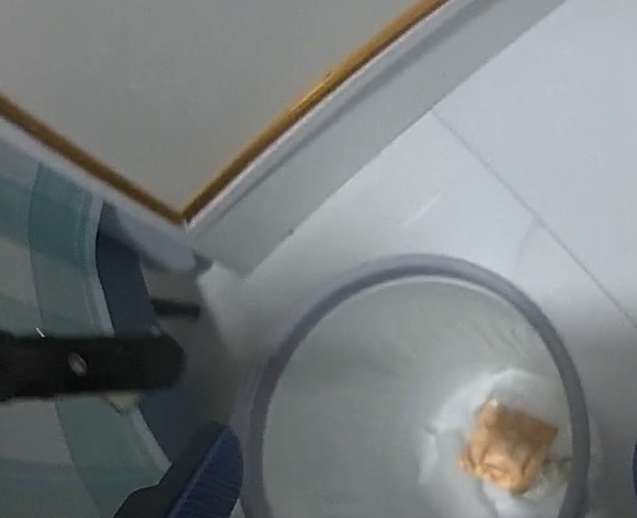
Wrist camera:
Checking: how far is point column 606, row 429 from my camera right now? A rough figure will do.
0.42 meters

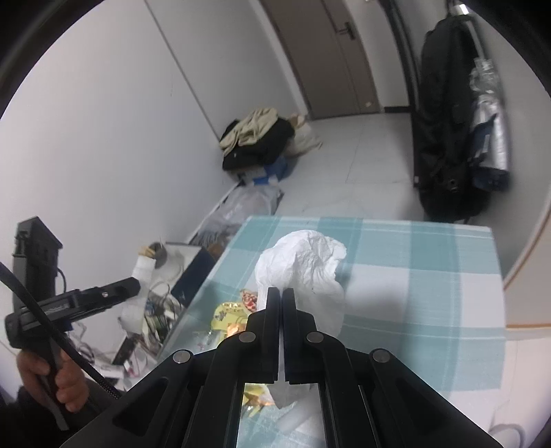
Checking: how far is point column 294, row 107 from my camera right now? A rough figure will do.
2.06 meters

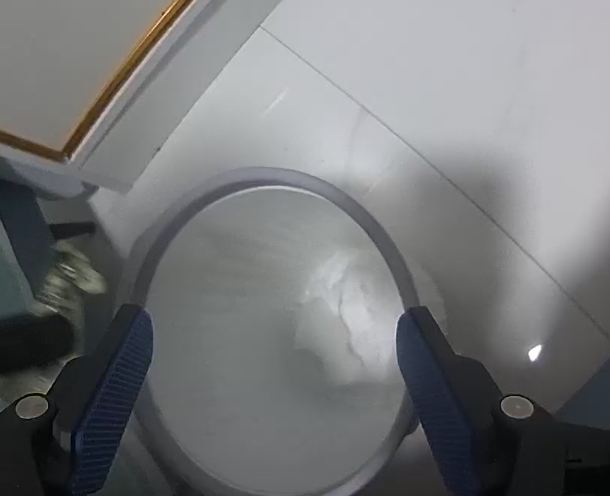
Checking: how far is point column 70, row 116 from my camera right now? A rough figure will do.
0.48 meters

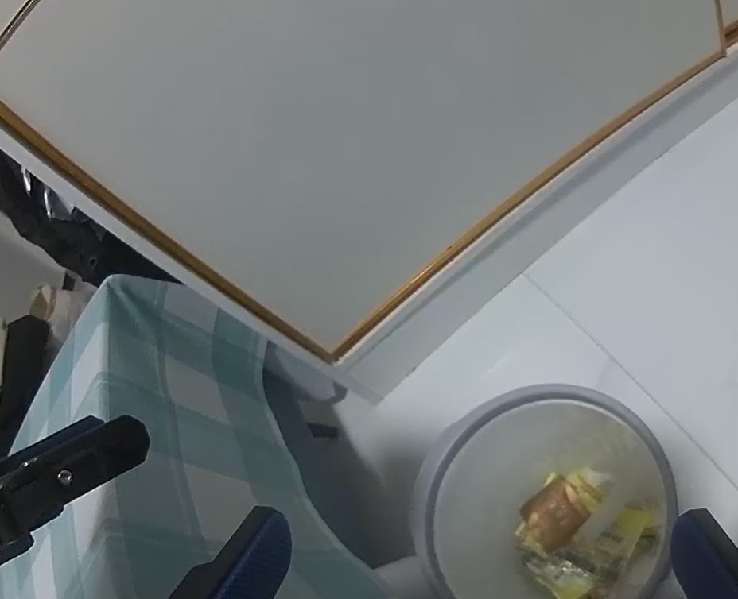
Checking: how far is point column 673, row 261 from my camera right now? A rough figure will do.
0.58 meters

